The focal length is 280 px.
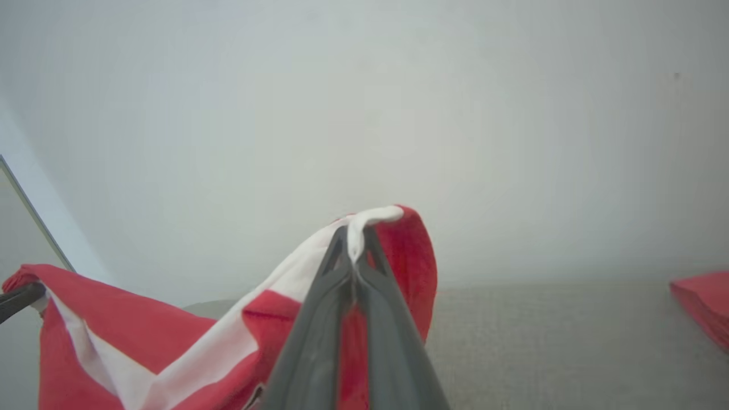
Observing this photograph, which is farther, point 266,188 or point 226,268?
point 226,268

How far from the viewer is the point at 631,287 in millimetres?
290

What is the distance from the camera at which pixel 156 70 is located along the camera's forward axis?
0.60 metres

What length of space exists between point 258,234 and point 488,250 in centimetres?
51.8

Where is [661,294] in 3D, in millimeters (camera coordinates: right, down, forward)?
(301, 68, 271)

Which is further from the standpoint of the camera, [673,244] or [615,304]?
[673,244]

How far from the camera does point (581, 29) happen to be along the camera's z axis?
0.36 m

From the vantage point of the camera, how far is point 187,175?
695 millimetres

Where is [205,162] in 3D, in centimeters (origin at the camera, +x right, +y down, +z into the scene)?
(-38.1, -15.3, 66.0)

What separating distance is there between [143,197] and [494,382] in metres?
0.86

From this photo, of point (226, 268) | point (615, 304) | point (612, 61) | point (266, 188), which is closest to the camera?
point (615, 304)

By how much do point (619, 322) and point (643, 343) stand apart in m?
0.03

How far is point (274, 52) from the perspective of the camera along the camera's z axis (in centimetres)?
50.3

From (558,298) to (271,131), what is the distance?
556 millimetres

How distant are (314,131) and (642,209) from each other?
55.6 cm

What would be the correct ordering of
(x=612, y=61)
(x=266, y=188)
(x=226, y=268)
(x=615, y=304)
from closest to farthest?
(x=615, y=304), (x=612, y=61), (x=266, y=188), (x=226, y=268)

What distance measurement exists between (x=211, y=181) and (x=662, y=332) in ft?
2.62

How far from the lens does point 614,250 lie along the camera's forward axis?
1.448 feet

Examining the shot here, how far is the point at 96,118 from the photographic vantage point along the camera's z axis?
24.96 inches

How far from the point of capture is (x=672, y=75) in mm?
340

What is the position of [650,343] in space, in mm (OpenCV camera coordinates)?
(241, 99, 225)

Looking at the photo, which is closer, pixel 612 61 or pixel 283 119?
pixel 612 61

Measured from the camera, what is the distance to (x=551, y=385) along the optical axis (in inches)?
8.59
